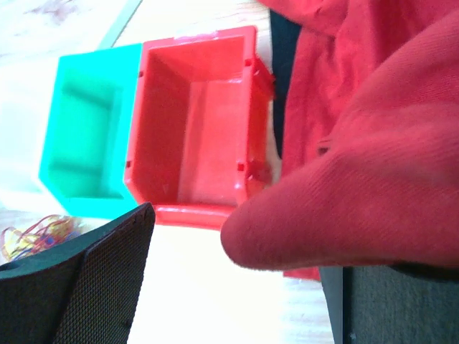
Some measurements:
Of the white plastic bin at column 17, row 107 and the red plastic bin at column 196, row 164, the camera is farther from the white plastic bin.
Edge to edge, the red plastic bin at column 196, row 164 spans 5.0 inches.
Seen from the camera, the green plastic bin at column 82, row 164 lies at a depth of 14.6 inches.
